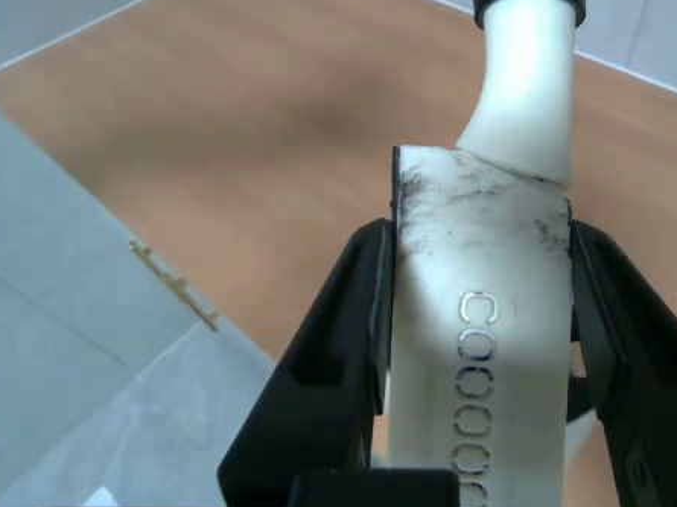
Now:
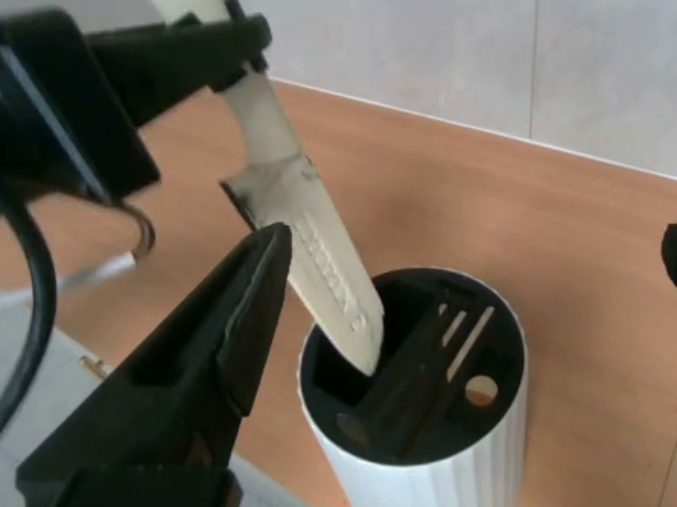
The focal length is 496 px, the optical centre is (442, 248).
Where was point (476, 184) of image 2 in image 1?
hidden
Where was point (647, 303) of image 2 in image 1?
out of view
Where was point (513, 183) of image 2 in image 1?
[599, 116]
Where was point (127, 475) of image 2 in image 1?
on the gripper
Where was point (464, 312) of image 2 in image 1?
hidden
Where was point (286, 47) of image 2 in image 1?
out of view
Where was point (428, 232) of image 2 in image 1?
hidden
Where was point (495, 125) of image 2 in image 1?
[588, 46]
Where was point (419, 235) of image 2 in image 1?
hidden
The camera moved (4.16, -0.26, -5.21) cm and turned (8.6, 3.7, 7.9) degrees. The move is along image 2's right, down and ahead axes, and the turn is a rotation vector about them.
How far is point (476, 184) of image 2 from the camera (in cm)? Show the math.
Match in image 1: hidden, so can't triangulate
Estimated depth ≈ 76.4 cm
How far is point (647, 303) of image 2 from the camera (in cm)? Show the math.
Match in image 1: out of view, so can't triangulate
Estimated depth ≈ 58.3 cm
